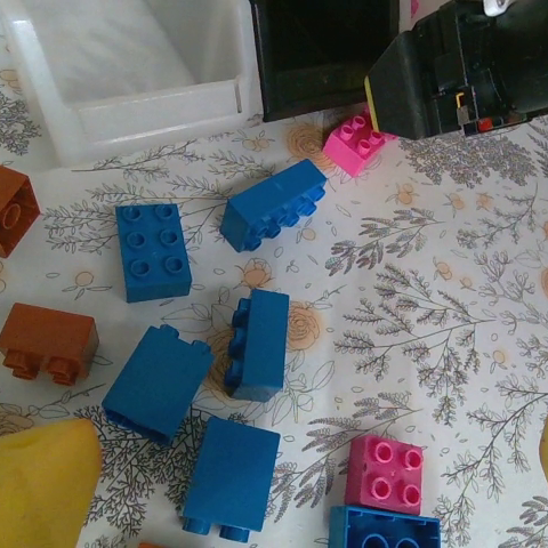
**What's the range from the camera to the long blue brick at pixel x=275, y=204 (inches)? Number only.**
9.8

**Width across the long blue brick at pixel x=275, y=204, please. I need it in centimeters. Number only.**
2.9

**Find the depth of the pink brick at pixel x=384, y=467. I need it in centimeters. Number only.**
21.3

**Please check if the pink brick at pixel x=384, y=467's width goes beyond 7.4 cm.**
No.

